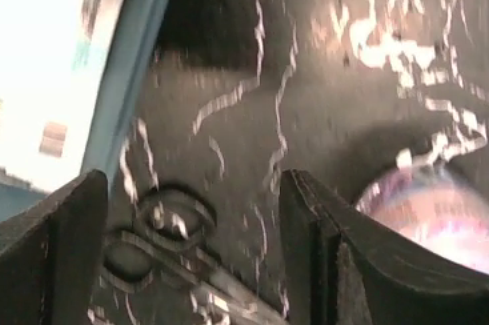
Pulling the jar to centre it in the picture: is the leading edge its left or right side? Left
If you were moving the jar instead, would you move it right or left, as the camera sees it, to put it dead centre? Left
